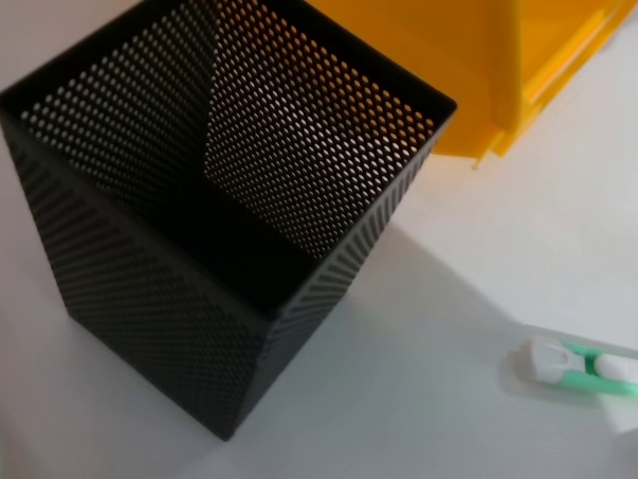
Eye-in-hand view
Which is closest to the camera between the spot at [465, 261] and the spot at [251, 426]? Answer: The spot at [251, 426] is closer to the camera.
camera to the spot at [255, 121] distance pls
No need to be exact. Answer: About 20 cm.
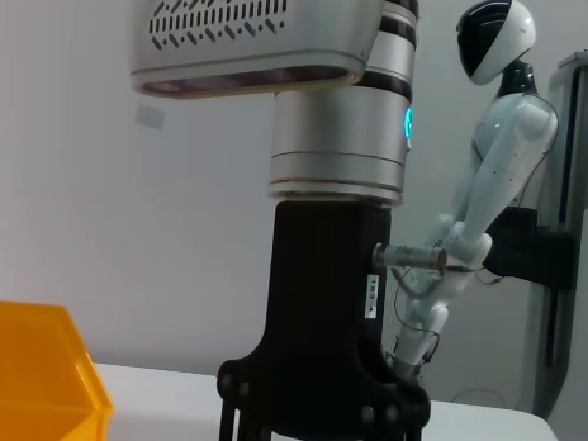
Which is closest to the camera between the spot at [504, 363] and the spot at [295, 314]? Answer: The spot at [295, 314] is closer to the camera.
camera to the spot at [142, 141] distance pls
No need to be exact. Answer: About 80 cm.
